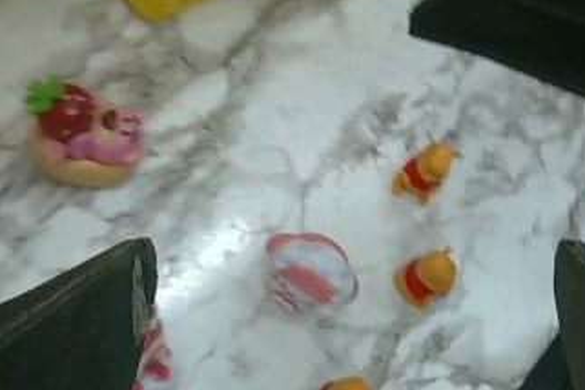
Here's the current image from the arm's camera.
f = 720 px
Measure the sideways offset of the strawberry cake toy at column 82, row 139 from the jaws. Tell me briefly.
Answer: Just about 158 mm to the left.
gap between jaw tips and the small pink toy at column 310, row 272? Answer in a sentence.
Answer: The gap is 252 mm.
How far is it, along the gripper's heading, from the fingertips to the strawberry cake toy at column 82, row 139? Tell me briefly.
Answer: Close to 182 mm.
